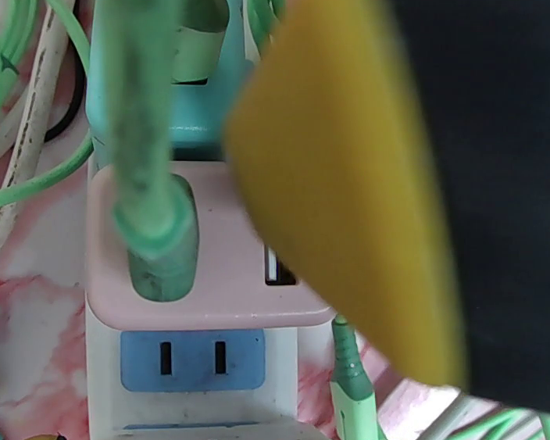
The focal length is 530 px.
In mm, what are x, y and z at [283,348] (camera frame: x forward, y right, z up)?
(111, 2, -28)

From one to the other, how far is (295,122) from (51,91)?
0.114 metres

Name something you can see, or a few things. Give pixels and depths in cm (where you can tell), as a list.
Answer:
- white power strip (201,409): 10.2 cm
- teal plug (211,118)
- pink plug (217,268): 7.6 cm
- bare blue socket (194,362): 10.1 cm

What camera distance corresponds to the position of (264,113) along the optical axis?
2.16 inches

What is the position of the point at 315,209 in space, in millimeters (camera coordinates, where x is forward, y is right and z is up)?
(52, 4, 1)

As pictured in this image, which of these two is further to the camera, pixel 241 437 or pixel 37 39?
pixel 37 39

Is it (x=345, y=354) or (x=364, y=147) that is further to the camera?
(x=345, y=354)

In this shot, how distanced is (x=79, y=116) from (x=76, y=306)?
5.6 cm

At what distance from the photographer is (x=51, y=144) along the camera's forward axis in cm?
14.4

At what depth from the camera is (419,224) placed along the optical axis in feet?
0.131

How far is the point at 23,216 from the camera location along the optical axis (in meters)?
0.140

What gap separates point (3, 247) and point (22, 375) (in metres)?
0.038

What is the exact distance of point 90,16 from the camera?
0.497ft

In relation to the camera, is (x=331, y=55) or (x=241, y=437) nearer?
(x=331, y=55)

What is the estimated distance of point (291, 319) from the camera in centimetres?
7.8

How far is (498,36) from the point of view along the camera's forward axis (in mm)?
32

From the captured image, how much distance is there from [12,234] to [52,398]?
0.162 feet

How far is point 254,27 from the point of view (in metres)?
0.117
